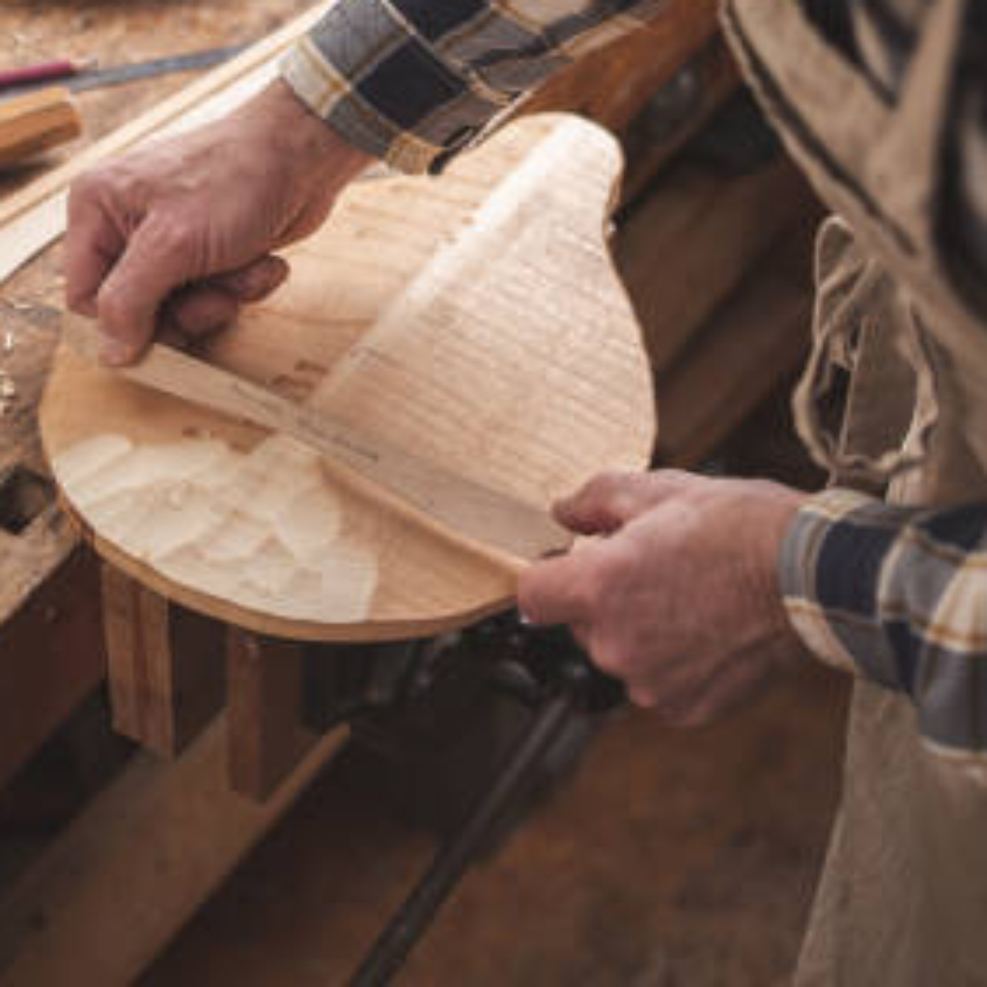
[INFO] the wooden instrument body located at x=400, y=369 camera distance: 1.24 m
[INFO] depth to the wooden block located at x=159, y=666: 1.25 m
